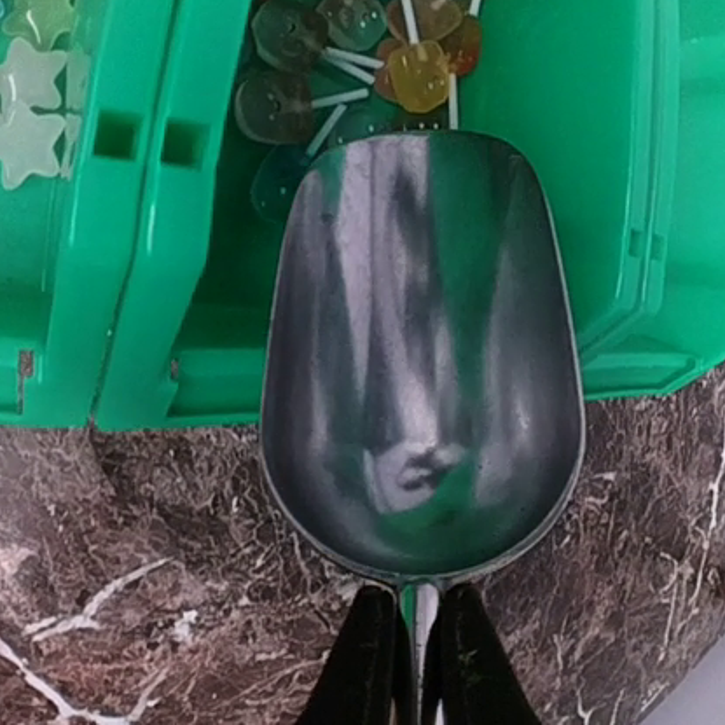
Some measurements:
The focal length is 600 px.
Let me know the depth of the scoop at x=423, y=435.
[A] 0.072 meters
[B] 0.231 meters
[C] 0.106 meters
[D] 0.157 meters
[C]
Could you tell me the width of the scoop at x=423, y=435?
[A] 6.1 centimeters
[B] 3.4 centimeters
[A]
